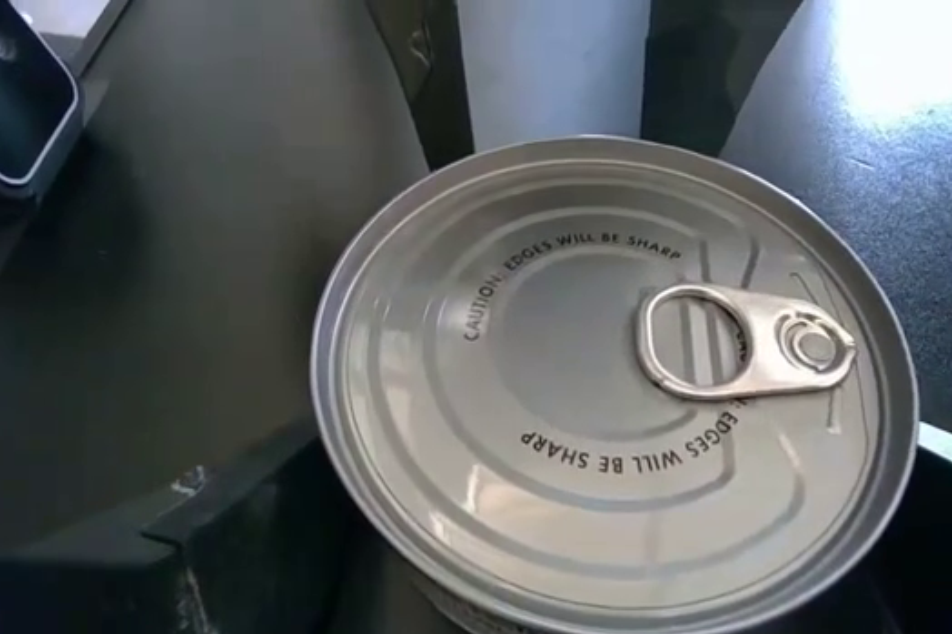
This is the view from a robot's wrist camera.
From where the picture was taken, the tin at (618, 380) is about 85 mm away.
